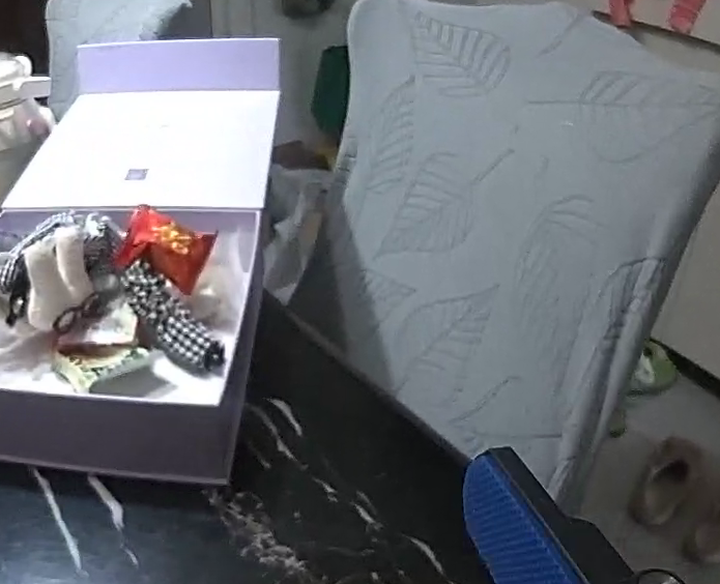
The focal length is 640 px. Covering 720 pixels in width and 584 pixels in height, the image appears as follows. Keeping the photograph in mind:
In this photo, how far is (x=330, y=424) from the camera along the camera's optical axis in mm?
380

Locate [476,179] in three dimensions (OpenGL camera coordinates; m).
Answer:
(0.117, 0.109, -0.620)

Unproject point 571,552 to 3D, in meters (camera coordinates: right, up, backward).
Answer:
(0.035, -0.040, -0.092)

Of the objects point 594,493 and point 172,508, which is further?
point 594,493

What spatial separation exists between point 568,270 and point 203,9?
1.964 metres

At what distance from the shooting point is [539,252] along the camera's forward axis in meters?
0.572

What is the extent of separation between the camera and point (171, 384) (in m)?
0.388

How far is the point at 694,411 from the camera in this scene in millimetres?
1464

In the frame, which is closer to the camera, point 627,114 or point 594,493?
point 627,114

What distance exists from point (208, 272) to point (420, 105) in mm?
319

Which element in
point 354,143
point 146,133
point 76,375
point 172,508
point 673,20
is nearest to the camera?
point 172,508

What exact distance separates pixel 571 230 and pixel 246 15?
182.0 centimetres

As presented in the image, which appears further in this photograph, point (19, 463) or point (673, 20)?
point (673, 20)

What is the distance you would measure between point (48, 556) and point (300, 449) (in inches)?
6.02

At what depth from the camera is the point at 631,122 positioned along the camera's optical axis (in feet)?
1.680

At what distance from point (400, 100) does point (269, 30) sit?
1.654 m

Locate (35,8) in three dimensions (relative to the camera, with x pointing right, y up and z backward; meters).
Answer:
(-1.942, 1.782, -3.303)

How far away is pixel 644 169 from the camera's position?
49.9 cm

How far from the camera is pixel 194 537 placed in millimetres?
299

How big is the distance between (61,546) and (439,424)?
41.1 centimetres

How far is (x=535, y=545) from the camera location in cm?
9.7

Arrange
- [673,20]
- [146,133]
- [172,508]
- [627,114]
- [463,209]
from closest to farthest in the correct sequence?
[172,508] < [627,114] < [146,133] < [463,209] < [673,20]

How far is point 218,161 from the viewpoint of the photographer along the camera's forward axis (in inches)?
20.97
